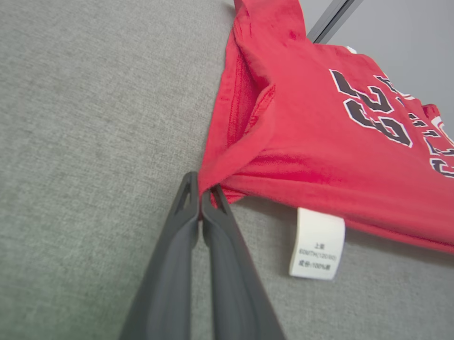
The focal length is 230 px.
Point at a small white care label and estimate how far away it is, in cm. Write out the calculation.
Location: (317, 243)
Edge pixels: (313, 278), (322, 213)
Apparent size = sqrt((322 - 313)**2 + (278 - 213)**2) = 66 px
Physical size ~ 3.2 cm
Distance = focal length * physical size / apparent size = 230 * 3.2 / 66 = 11.2 cm
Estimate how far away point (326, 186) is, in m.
0.137
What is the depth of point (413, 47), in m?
0.630
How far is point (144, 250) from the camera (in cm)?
9.7
